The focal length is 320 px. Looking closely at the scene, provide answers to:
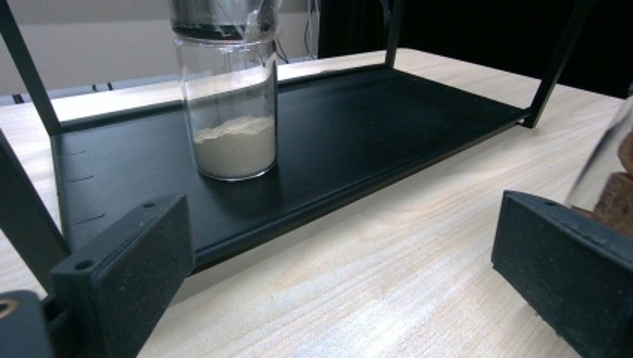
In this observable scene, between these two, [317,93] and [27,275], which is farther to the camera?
[317,93]

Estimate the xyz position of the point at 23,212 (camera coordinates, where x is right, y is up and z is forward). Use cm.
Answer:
(-8.6, -1.0, 9.4)

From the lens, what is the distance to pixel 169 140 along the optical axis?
252mm

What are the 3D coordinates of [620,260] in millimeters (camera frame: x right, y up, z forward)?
(51, -14, 53)

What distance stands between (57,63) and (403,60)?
4.508 ft

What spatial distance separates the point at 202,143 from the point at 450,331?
166mm

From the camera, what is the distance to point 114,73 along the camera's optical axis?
138.4 centimetres

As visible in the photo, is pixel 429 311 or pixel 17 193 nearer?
pixel 17 193

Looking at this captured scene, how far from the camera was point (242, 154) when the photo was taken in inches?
7.86

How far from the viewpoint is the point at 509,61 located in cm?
74.6

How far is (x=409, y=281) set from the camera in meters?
0.161

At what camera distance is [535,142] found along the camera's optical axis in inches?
11.88

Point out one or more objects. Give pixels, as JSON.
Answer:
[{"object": "clear jar", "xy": [230, 112]}]

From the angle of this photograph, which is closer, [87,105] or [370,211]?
[370,211]

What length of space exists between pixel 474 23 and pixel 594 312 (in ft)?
2.959

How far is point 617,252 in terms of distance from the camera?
0.055 meters

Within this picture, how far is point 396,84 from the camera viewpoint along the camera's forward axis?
396 millimetres

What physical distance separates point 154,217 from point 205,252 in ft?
0.307
